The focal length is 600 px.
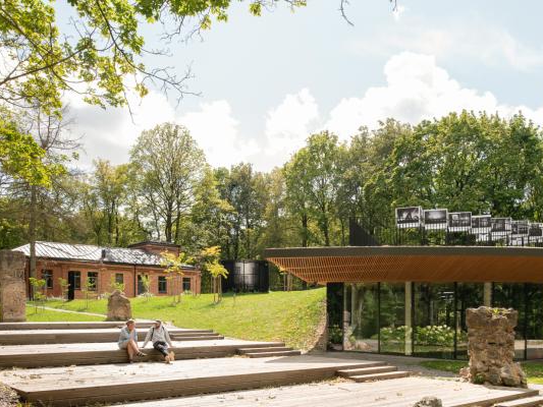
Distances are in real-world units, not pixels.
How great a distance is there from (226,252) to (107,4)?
161 ft

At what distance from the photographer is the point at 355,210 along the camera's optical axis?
46.9 meters

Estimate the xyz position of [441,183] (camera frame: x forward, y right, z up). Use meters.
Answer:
(36.91, 10.75, 1.25)

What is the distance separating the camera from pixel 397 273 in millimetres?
19511

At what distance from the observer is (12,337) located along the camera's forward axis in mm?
15022

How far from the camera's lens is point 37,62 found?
460 inches

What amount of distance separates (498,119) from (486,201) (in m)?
6.22

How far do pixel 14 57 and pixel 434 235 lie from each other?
75.1 ft

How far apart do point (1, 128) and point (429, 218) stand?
1422cm

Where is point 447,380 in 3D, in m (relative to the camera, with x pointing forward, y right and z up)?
(13.96, 4.21, -4.23)

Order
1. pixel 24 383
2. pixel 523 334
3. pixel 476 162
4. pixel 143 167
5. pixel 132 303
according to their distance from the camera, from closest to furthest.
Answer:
pixel 24 383 → pixel 523 334 → pixel 132 303 → pixel 476 162 → pixel 143 167

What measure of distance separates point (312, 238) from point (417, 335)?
3237 centimetres

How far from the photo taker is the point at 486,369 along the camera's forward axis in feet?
42.2

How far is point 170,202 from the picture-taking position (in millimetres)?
50644

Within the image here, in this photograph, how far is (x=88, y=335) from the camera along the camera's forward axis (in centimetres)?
1648

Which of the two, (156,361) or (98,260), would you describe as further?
(98,260)

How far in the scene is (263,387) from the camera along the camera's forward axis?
11900 millimetres

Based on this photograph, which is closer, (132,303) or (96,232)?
(132,303)

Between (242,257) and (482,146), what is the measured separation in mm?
28824

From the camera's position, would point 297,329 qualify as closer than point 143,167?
Yes

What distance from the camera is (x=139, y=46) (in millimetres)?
9953

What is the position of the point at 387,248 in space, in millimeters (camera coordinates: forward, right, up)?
(17951, 3544, -1385)

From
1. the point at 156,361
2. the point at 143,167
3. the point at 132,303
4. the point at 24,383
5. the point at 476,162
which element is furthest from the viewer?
the point at 143,167
